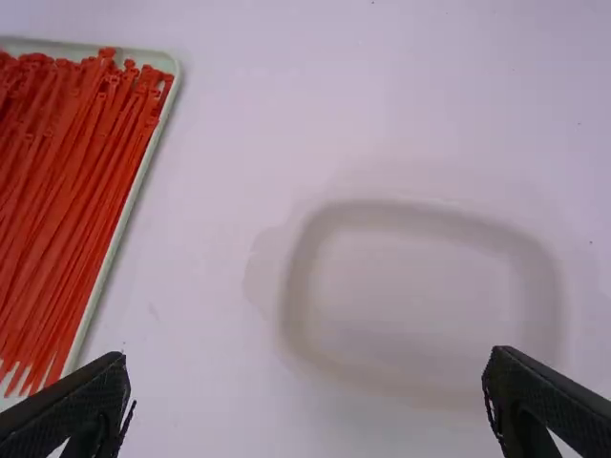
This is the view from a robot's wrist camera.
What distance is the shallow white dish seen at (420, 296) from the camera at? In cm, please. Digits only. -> 28.3
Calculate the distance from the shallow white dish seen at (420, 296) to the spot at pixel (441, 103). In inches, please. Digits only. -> 7.0
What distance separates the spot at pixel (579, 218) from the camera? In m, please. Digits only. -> 0.291
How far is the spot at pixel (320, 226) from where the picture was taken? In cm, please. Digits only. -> 31.1
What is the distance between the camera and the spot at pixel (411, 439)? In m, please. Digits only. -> 0.257
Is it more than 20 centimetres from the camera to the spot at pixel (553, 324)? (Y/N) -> Y.
